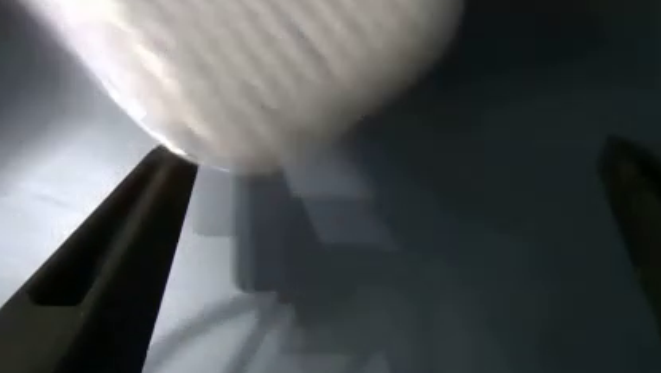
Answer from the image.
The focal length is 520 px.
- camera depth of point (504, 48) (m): 0.163
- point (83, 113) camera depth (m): 0.156
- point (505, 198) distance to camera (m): 0.166
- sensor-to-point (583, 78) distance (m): 0.166
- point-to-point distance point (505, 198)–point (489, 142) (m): 0.019
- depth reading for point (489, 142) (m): 0.164
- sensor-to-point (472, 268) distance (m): 0.167
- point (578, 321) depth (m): 0.171
